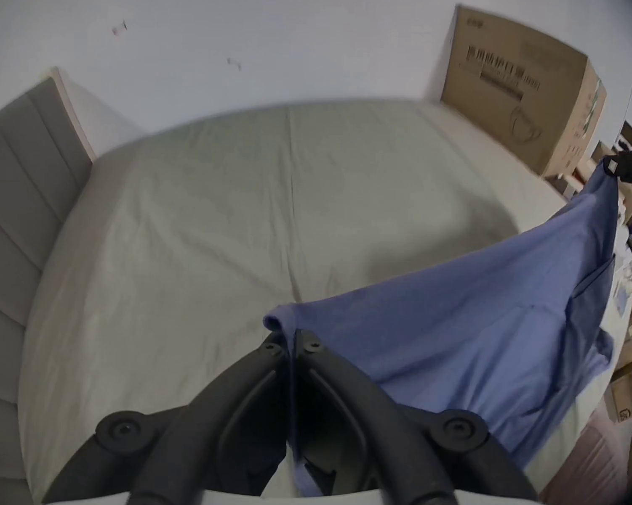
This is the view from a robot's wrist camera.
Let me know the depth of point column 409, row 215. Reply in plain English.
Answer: I'd say 412 mm.
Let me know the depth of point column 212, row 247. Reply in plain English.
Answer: I'd say 354 mm.
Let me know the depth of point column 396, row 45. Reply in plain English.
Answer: I'd say 649 mm.
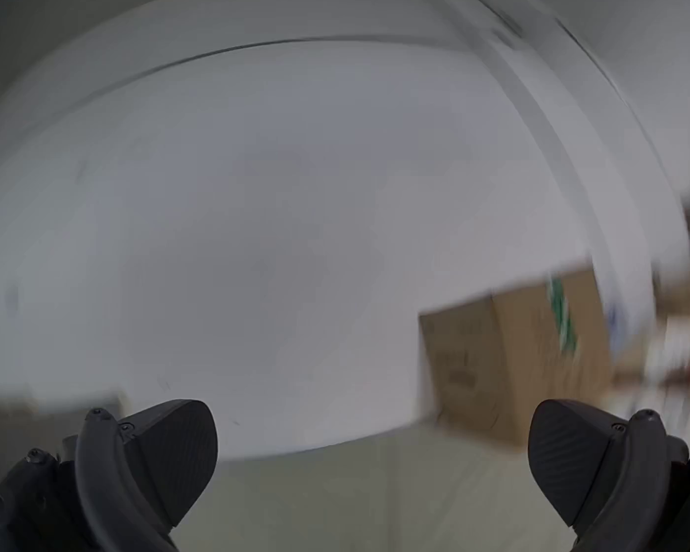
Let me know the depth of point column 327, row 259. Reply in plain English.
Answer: I'd say 1330 mm.
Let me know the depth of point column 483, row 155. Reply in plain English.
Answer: I'd say 1616 mm.
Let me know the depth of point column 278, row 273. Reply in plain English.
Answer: I'd say 1288 mm.
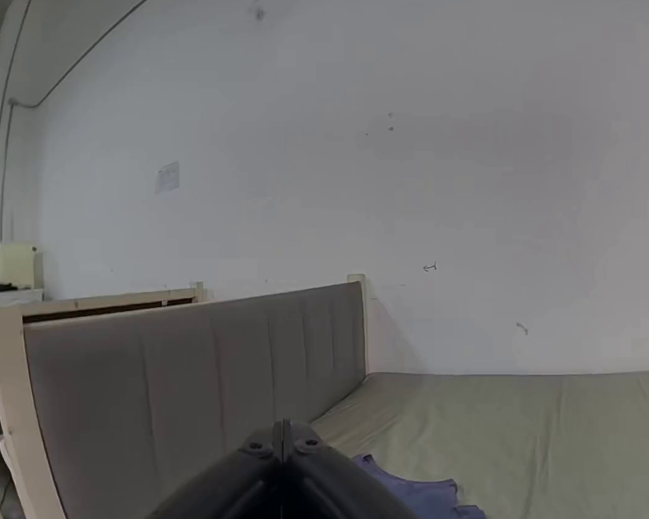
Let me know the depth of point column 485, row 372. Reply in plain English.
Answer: I'd say 1155 mm.
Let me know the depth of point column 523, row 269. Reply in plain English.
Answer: I'd say 1109 mm.
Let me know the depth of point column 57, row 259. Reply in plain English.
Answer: I'd say 2706 mm.
